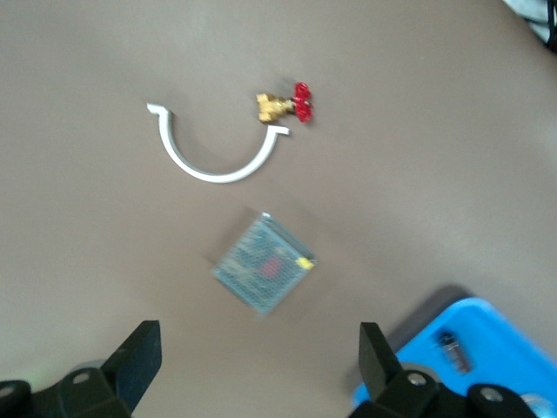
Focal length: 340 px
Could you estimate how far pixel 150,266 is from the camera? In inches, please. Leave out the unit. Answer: 21.5
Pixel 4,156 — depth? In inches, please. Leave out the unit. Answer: 20.4
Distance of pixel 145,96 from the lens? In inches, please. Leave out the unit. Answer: 19.2
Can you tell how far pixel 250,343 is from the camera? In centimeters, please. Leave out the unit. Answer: 56.5
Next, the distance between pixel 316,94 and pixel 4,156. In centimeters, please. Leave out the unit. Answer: 48.7
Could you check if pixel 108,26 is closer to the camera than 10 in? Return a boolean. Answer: false
